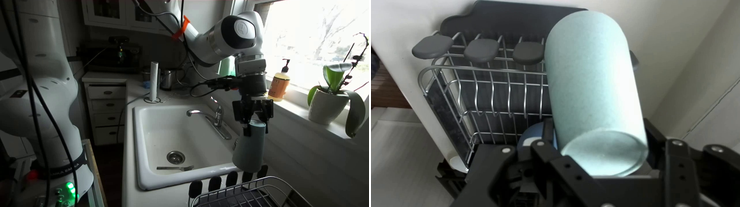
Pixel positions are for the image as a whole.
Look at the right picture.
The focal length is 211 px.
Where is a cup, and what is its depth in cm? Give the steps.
Location: (590, 75)
Edge pixels: (550, 103), (636, 87)
Span in the image = sqrt((636 - 550)**2 + (103 - 87)**2) = 87 px
Physical span ~ 6.3 cm
Depth = focal length * physical span / span in the image = 211 * 6.3 / 87 = 15.3 cm
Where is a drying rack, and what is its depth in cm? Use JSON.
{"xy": [520, 17], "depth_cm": 33.6}
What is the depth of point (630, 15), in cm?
34.8
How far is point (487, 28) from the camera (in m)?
0.335
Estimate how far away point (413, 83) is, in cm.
46.9
